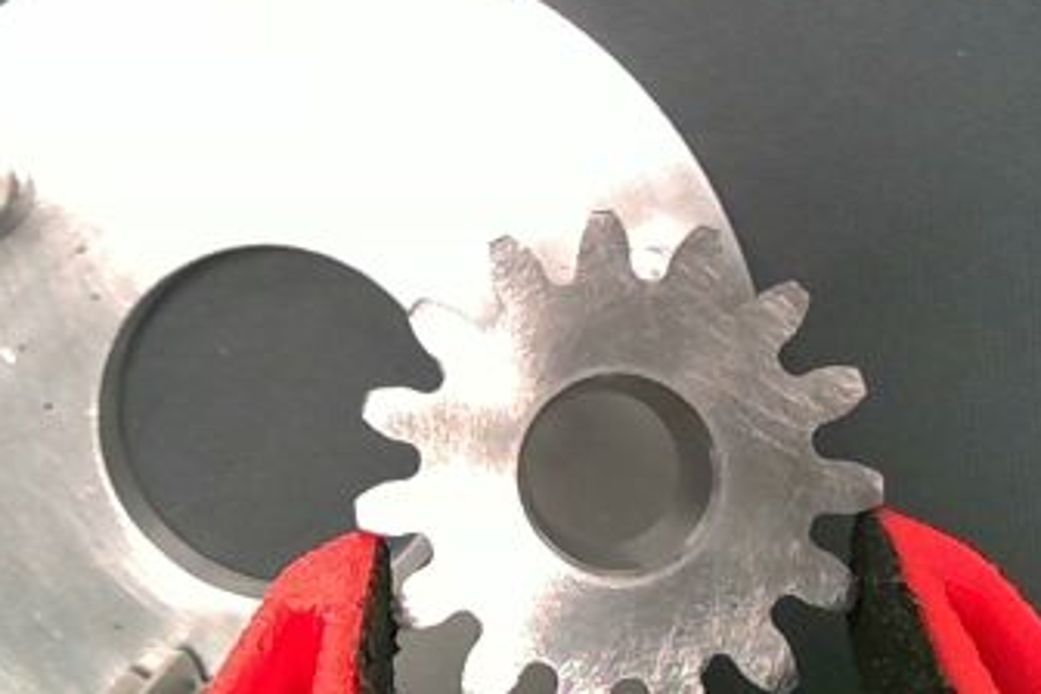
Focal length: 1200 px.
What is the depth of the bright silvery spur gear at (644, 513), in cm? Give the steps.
Actual size ≈ 3.6 cm
Edge pixels: (496, 291), (759, 685)
Size in the image = √((759 - 496)² + (685 - 291)²) = 474 px
Depth = focal length · actual size / size in the image = 1200 · 3.6 / 474 = 9.1 cm
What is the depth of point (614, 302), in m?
0.09
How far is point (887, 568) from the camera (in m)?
0.09
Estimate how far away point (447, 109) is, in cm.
15.8
